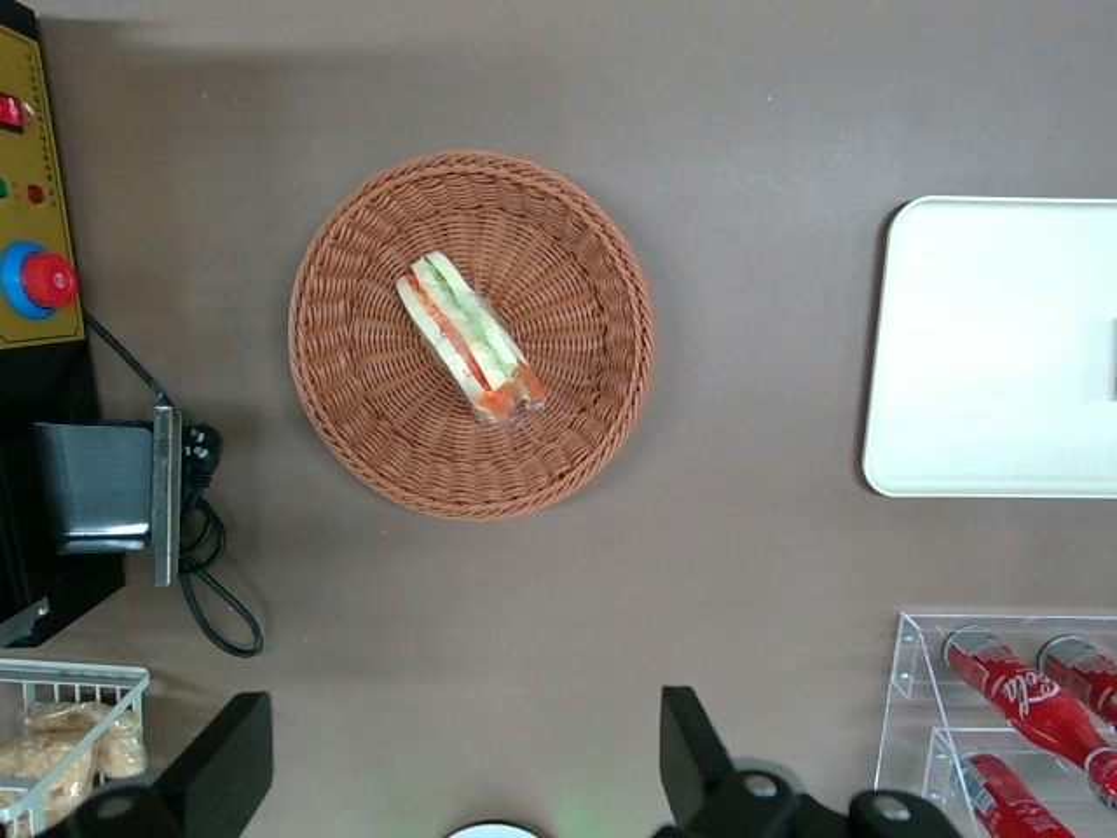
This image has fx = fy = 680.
Does the basket located at x=360, y=421 surpass 7 inches in width?
yes
please estimate depth for the sandwich located at x=470, y=336
Answer in inches.
19.5
distance camera the tray located at x=993, y=350
Answer in inches.
23.6
Work out whether the basket located at x=360, y=421 or the bottle rack located at x=922, y=707 is the more distant one.
bottle rack
